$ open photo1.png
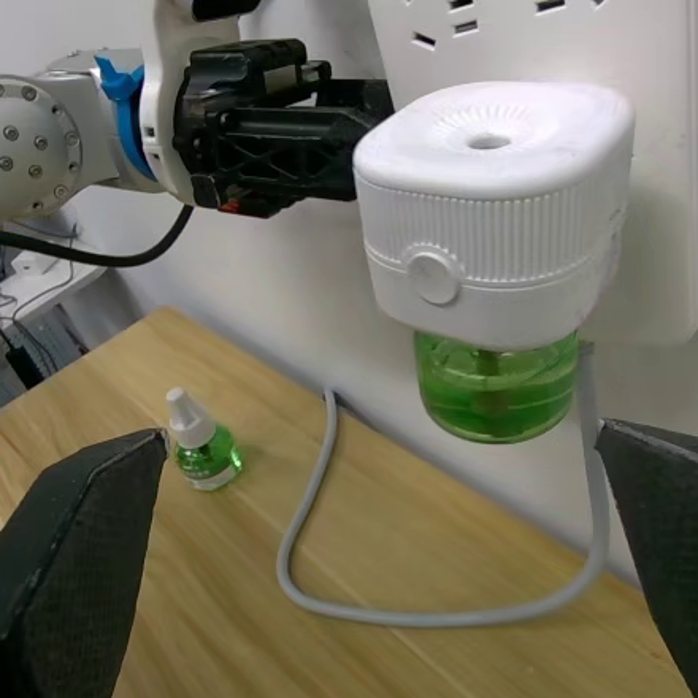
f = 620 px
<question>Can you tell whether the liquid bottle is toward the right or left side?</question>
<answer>Left.</answer>
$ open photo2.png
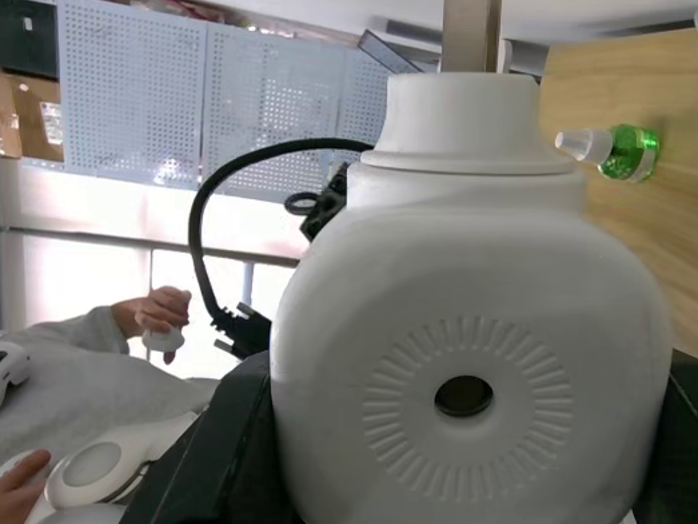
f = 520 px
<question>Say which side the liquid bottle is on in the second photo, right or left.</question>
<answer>Right.</answer>
